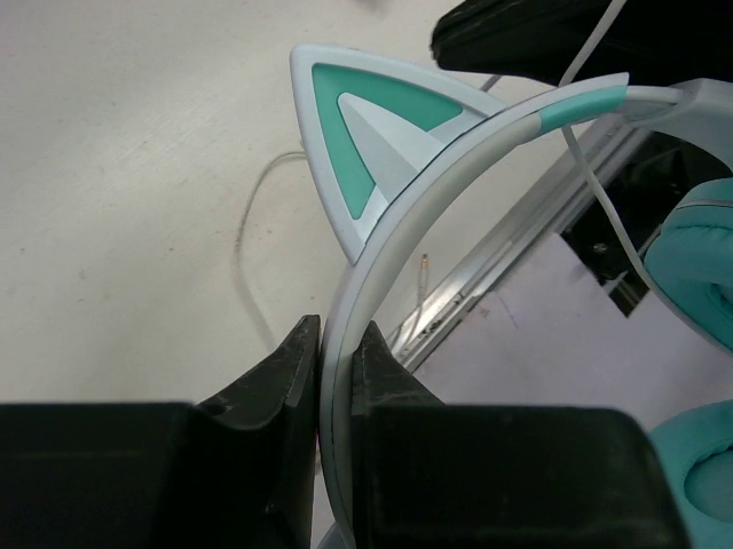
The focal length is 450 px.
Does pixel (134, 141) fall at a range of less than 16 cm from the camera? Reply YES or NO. NO
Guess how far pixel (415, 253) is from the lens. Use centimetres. approx. 40.2 cm
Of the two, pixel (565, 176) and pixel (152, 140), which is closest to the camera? pixel (152, 140)
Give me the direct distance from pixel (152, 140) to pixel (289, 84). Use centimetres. approx. 12.4 cm
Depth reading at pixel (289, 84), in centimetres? approx. 39.0 cm
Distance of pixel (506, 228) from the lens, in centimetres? approx. 42.4 cm
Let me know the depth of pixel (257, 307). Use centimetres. approx. 36.6 cm
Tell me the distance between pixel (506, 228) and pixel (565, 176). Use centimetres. approx. 8.5 cm
